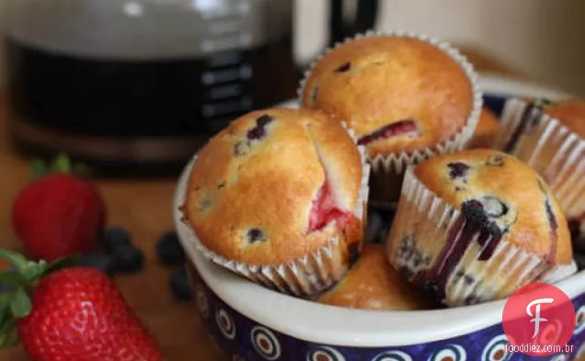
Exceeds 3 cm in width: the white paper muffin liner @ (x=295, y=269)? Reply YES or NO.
YES

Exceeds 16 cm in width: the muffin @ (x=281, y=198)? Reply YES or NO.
NO

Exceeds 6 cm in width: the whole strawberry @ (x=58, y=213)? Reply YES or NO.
NO

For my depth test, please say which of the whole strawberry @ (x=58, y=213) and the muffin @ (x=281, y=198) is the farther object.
the whole strawberry

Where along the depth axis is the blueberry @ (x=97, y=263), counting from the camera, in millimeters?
497 mm

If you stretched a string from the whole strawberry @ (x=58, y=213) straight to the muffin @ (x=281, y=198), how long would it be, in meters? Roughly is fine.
0.15 m

